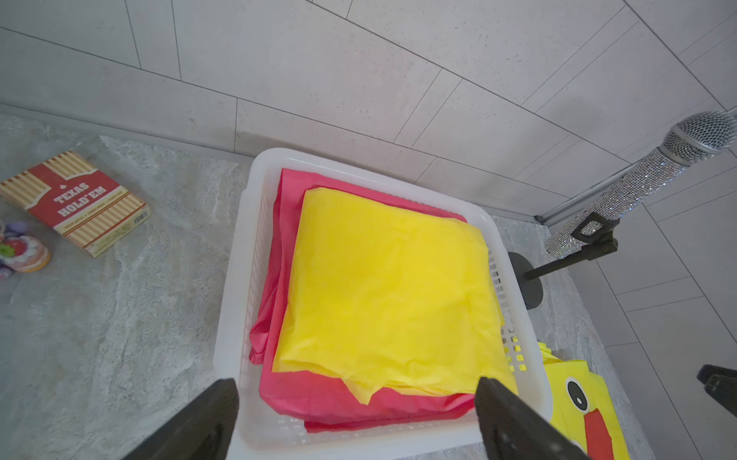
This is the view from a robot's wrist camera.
Which of the card box at 75,203 and the pink raincoat at 319,401 is closer to the fingertips of the robot arm? the pink raincoat
